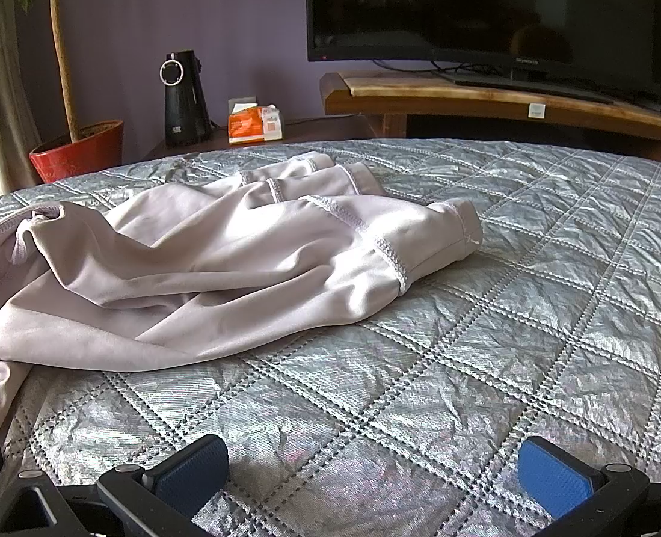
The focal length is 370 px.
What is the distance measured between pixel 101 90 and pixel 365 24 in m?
0.98

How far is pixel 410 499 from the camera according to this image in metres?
0.11

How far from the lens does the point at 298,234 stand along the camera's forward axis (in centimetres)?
22.2

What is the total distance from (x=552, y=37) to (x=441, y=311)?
3.039ft

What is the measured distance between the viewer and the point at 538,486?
0.304 feet

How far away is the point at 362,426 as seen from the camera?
139mm

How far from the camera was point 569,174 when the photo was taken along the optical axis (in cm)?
39.9

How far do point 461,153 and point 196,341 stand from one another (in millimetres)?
410

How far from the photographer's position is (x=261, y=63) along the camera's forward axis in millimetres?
1090

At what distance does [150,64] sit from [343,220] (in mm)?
1262

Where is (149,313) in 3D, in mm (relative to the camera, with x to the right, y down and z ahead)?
(-104, 23, 196)

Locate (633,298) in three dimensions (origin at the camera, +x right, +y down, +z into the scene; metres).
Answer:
(0.203, 0.013, 0.193)

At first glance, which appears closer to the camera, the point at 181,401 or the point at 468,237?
the point at 181,401

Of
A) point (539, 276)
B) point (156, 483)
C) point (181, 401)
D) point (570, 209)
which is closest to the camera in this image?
point (156, 483)

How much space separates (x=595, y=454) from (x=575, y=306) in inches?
4.18

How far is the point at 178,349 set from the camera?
172 mm

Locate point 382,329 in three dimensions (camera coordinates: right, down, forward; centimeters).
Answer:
(2.6, 3.1, 18.7)

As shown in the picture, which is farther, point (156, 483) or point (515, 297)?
point (515, 297)

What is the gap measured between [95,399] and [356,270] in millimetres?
156

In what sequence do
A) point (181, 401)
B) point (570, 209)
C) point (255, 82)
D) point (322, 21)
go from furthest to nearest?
point (255, 82), point (322, 21), point (570, 209), point (181, 401)

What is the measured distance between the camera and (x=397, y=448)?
12.9cm

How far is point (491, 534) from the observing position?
9.4cm
